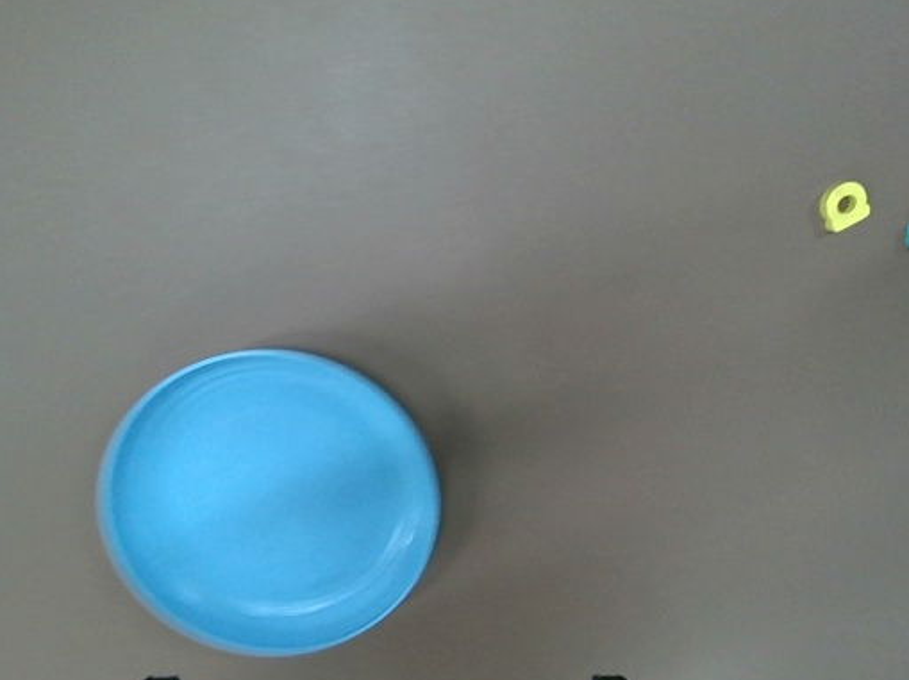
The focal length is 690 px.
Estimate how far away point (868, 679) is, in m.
0.513
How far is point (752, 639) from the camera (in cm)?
49.4
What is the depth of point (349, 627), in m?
0.443
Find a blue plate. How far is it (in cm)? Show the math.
Pixel: (270, 484)
Opposite edges: (99, 502), (438, 502)
Size in pixels = 438 - 99 = 339 px
Physical size ≈ 20.0 cm
Distance = focal length × physical size / size in pixels = 690 × 20.0 / 339 = 40.7 cm
